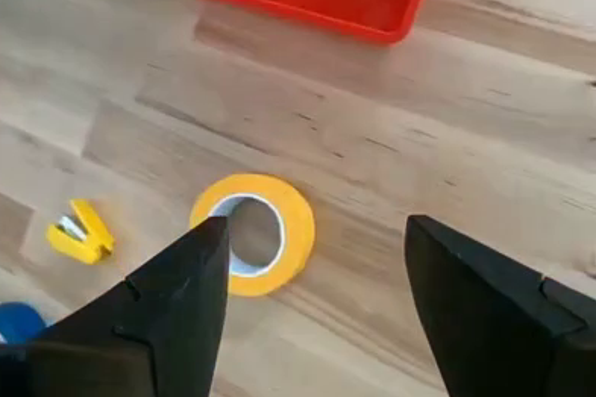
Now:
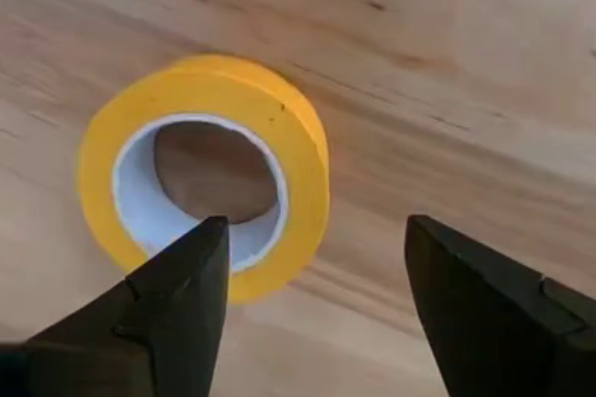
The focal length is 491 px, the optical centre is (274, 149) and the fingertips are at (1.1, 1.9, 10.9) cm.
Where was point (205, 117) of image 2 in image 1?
[250, 194]
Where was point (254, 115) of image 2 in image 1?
[273, 195]
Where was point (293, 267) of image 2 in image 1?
[281, 277]
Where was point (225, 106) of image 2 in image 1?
[261, 189]
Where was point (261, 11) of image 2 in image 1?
[287, 157]
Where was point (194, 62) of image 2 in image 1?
[252, 174]
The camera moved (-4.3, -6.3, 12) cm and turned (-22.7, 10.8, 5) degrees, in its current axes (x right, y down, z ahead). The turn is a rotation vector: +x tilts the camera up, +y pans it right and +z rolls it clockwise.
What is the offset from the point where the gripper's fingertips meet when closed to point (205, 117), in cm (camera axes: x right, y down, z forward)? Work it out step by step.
Same point in image 1: (250, 194)
Lens distortion: small
Corrected for the turn = (250, 194) rotated by (22.7, -10.8, -5) degrees = (146, -1)
Disparity in y = -1 - 117 = -118 px
Pixels from centre = -1 - 149 = -150 px
Depth = (focal length * move down - pixels from centre * move ahead) / disparity = (491 * (-6.3) - (-150) * 12) / (-118) = (-3093.3 - (-1800)) / (-118) = -1293.3 / (-118) = 11.0 cm
Right of the camera = (x - centre x) * depth / focal length = (205 - 274) * 11.0 / 491 = -1.5 cm
Down from the camera = (y - centre y) * depth / focal length = (117 - 149) * 11.0 / 491 = -0.7 cm
From the fingertips = (right, down, depth) - fingertips = (-1.5, -0.7, 11.0) - (1.1, 1.9, 10.9) = (-2.6, -2.6, 0.1) cm
Between the fingers? no
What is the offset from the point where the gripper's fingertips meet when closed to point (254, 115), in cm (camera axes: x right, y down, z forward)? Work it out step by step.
Same point in image 1: (273, 195)
Lens distortion: small
Corrected for the turn = (273, 195) rotated by (22.7, -10.8, -5) degrees = (171, -2)
Disparity in y = -2 - 115 = -117 px
Pixels from centre = -2 - 149 = -151 px
Depth = (focal length * move down - pixels from centre * move ahead) / disparity = (491 * (-6.3) - (-151) * 12) / (-117) = (-3093.3 - (-1812)) / (-117) = -1281.3 / (-117) = 11.0 cm
Right of the camera = (x - centre x) * depth / focal length = (254 - 274) * 11.0 / 491 = -0.4 cm
Down from the camera = (y - centre y) * depth / focal length = (115 - 149) * 11.0 / 491 = -0.8 cm
From the fingertips = (right, down, depth) - fingertips = (-0.4, -0.8, 11.0) - (1.1, 1.9, 10.9) = (-1.5, -2.7, 0.1) cm
Between the fingers? no
